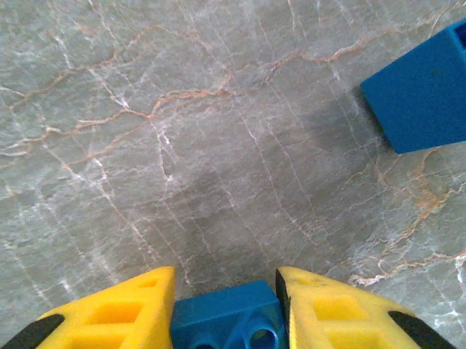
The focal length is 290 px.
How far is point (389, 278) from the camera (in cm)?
11.2
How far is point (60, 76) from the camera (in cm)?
9.8
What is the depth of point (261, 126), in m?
0.11
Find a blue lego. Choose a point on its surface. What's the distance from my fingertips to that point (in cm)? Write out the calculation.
Where the fingertips would meet: at (233, 281), depth ≈ 9.4 cm
Blue lego: at (416, 94), depth ≈ 9.0 cm
Ahead = object depth - fingertip depth = 9.0 - 9.4 = -0.4 cm
Right of the fingertips ≈ 5.9 cm
Down from the fingertips ≈ -6.0 cm
Straight-line distance = sqrt(ahead^2 + right^2 + down^2) = sqrt((-0.4)^2 + 5.9^2 + (-6.0)^2) = 8.4 cm
